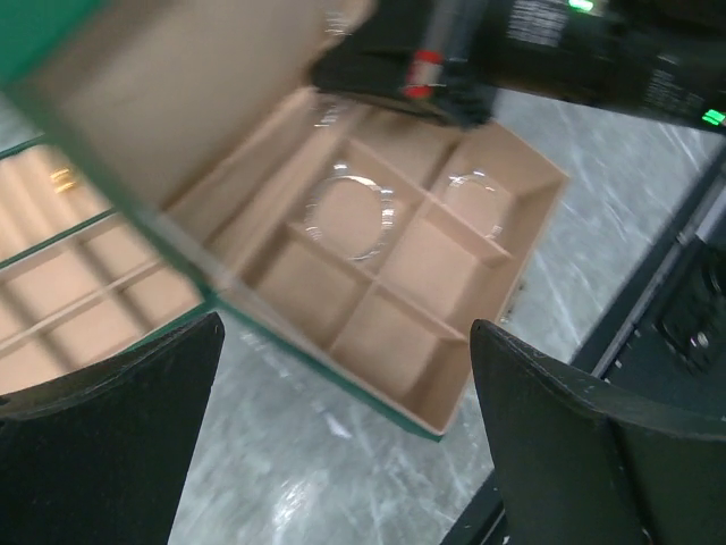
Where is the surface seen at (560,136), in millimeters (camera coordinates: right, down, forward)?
(195, -136, 432)

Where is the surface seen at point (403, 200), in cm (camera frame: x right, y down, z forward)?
(3.5, -6.2, 36.7)

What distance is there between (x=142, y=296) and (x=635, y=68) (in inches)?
11.97

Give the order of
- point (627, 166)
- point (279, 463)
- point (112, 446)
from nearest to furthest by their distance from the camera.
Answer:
point (112, 446) → point (279, 463) → point (627, 166)

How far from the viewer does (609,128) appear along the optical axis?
0.451 meters

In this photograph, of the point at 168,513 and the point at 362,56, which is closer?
the point at 168,513

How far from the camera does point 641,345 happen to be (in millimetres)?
402

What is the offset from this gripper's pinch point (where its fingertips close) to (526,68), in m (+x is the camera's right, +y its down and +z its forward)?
(0.078, -0.107, 0.042)

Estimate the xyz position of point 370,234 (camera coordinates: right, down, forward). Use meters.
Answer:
(0.007, -0.033, 0.357)

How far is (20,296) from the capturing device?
0.287m

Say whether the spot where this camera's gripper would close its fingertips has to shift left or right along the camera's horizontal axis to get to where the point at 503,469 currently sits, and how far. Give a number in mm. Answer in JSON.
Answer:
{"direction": "right", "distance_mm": 42}

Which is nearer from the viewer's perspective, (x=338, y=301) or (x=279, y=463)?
(x=279, y=463)

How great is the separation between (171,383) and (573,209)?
15.90 inches

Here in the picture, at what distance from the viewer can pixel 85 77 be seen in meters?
0.138

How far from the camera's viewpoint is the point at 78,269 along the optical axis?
0.297 metres

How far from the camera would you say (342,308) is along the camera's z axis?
342 millimetres

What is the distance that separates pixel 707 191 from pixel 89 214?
579 millimetres

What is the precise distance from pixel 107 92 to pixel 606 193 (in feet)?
1.418

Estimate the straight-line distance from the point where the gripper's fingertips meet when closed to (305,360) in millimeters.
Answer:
180

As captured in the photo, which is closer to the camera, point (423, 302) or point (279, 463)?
point (279, 463)

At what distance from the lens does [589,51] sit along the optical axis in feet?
0.568

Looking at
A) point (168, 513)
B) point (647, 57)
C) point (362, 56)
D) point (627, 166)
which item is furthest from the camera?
point (627, 166)

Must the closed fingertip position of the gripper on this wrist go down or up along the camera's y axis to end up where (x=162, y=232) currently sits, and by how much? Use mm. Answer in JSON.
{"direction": "up", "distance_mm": 36}

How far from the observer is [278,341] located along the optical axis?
324 mm

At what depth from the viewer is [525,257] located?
1.078 feet

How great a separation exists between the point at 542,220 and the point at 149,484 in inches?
12.42

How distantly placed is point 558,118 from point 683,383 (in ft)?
0.904
